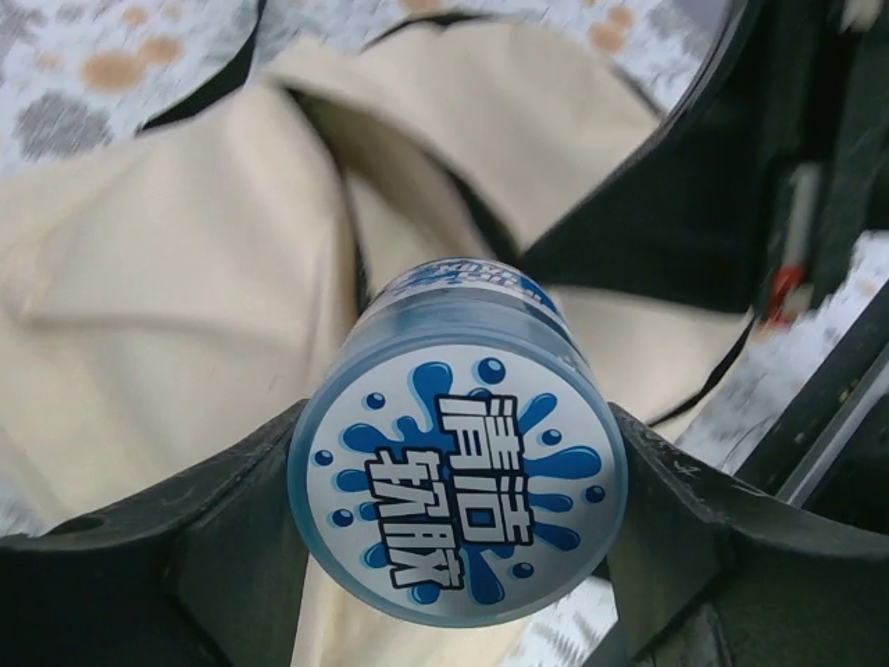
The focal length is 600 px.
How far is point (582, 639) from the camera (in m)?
0.37
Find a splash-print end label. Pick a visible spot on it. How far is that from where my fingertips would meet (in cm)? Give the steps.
Where the fingertips would meet: pixel (462, 415), depth ≈ 14.9 cm
Splash-print end label: pixel (466, 475), depth ≈ 10.9 cm
Ahead = object depth - fingertip depth = 10.9 - 14.9 = -4.0 cm
Right of the fingertips ≈ 0.1 cm
Down from the fingertips ≈ 0.6 cm
Straight-line distance = √(ahead² + right² + down²) = √((-4.0)² + 0.1² + 0.6²) = 4.0 cm
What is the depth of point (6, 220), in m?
0.25
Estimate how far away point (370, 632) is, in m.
0.26
